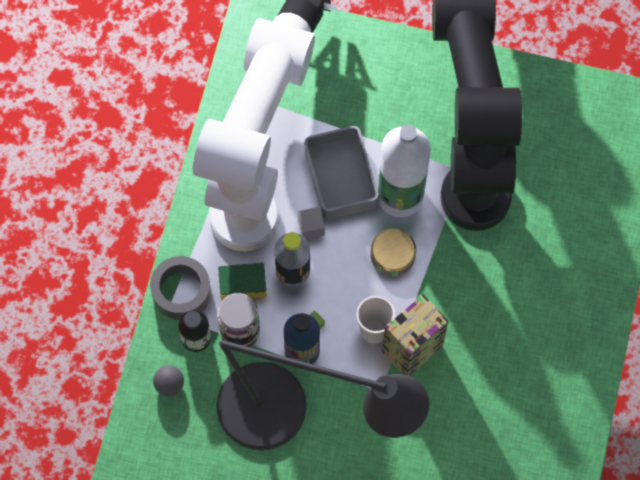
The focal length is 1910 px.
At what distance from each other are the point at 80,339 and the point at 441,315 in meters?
1.252

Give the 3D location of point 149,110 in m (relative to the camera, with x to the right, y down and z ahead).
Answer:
(-0.407, -0.309, 4.551)

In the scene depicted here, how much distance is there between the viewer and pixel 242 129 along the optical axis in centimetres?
321.9

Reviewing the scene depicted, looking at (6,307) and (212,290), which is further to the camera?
(6,307)

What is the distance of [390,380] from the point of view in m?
3.062

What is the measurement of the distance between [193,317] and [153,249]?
3.397 ft

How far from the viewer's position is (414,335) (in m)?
3.360

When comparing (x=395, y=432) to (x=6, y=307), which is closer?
(x=395, y=432)

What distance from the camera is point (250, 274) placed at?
138.82 inches

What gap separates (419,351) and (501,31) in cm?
144.3

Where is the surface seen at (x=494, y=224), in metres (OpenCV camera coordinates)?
(0.328, -0.029, 3.587)

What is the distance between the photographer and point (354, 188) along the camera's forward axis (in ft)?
11.887

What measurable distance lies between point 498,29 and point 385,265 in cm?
126.0

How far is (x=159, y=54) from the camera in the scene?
15.092 ft

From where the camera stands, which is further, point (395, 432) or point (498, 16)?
point (498, 16)

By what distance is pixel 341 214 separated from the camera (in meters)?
3.595

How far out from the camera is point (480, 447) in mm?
3460
